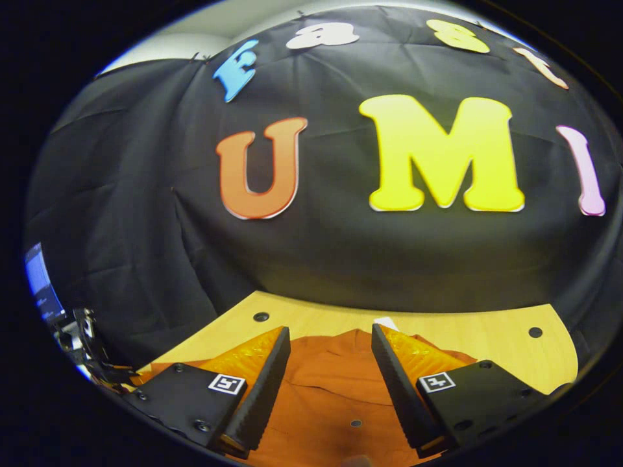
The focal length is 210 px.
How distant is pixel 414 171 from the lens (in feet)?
1.253

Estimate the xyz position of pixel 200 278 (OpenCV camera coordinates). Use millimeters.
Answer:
(-447, 198, 728)

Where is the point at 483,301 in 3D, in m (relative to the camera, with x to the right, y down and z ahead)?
(0.474, 0.216, 0.397)

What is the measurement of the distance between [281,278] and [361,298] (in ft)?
0.856

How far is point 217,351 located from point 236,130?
0.719 meters

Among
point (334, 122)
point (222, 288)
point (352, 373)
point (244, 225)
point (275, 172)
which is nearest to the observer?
point (352, 373)

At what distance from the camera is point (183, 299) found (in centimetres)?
71.7

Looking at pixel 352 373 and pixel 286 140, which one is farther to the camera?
pixel 286 140

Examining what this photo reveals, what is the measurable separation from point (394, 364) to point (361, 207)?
0.409 metres

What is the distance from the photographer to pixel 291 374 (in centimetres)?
34.7

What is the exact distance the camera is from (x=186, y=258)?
67.4cm

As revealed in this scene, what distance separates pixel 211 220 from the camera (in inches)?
25.55

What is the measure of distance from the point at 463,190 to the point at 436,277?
0.246 meters

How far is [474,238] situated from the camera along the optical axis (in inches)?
13.93

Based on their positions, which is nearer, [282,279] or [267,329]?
[267,329]

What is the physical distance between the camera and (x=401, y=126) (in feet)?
1.206

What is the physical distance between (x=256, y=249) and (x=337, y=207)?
0.286 m

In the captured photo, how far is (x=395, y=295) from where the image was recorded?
0.509 metres

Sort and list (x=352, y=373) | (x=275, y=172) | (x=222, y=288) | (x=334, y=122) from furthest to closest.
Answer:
(x=222, y=288) > (x=275, y=172) > (x=334, y=122) > (x=352, y=373)

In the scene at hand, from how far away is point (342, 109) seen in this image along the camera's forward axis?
420mm

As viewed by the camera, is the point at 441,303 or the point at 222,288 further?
the point at 222,288

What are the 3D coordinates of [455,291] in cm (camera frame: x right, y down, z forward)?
(37.3, 17.1, 42.4)

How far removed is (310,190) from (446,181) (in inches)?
12.57
